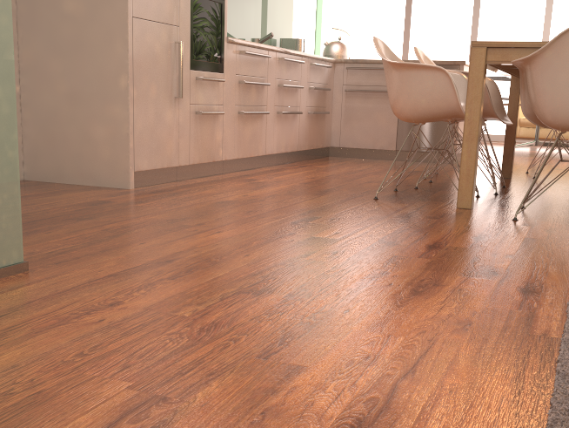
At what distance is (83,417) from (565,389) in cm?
83

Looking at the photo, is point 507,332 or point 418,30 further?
point 418,30

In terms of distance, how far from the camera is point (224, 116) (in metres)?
5.26

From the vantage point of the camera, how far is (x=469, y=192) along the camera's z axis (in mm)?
3909

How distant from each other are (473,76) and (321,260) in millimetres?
1764

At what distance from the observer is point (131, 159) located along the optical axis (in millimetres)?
4241

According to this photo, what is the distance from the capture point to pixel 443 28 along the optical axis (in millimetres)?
11959

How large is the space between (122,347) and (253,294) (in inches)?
21.3

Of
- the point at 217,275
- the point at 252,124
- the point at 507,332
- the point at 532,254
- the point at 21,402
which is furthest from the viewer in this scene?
the point at 252,124

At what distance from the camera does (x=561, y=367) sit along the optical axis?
4.85 ft

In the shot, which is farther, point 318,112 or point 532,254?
point 318,112

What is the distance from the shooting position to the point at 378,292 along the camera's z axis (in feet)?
6.86

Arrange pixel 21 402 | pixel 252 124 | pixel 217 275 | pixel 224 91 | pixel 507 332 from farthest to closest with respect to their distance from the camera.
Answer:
pixel 252 124, pixel 224 91, pixel 217 275, pixel 507 332, pixel 21 402

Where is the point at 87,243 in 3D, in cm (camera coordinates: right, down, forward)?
(-68, 10, 264)

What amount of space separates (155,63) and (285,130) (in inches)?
82.0

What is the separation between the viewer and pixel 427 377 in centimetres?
143

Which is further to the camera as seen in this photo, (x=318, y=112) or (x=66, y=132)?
(x=318, y=112)

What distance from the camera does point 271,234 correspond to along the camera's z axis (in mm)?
2967

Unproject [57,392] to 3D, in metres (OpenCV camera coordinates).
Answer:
(-0.39, 0.30, 1.29)

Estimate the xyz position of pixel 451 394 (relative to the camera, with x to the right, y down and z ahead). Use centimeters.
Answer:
(30, 32, 135)

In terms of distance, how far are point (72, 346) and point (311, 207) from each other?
2.31 m

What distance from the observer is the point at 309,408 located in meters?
1.26

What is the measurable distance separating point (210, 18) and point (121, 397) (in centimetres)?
401
